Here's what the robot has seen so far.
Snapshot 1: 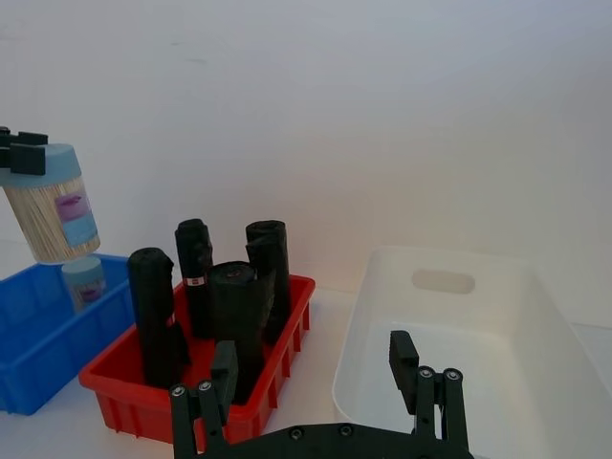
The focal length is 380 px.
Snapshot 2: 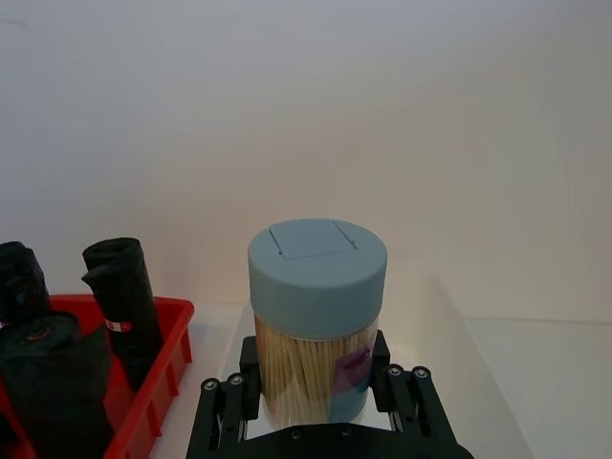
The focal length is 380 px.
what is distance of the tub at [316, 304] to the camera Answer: 10.9 cm
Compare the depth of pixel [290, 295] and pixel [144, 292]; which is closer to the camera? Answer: pixel [290, 295]
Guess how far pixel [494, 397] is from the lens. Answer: 25.7 cm
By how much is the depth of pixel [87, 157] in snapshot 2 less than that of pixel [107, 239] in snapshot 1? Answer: 27.6 cm
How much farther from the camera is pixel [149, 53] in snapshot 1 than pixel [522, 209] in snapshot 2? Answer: 12.3 cm
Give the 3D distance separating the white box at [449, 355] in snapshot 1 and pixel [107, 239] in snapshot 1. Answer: 64.1 cm
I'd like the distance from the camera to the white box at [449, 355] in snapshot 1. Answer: 46.4 cm
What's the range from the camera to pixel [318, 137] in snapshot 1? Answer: 53.6 cm
